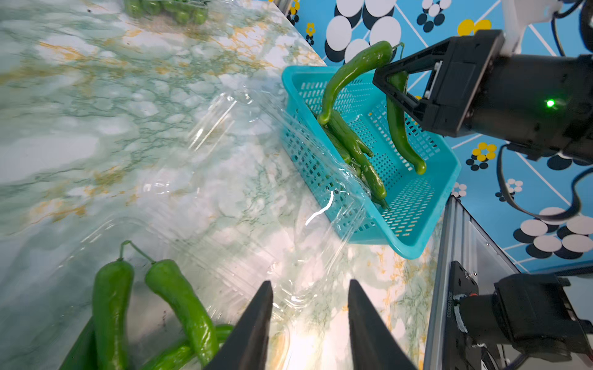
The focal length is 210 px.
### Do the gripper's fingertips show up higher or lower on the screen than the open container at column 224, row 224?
lower

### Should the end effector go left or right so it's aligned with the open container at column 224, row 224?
left

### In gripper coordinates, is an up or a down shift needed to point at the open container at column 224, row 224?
down

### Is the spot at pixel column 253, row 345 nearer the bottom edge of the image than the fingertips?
yes

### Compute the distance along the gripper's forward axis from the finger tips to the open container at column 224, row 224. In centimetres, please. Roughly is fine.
13 centimetres

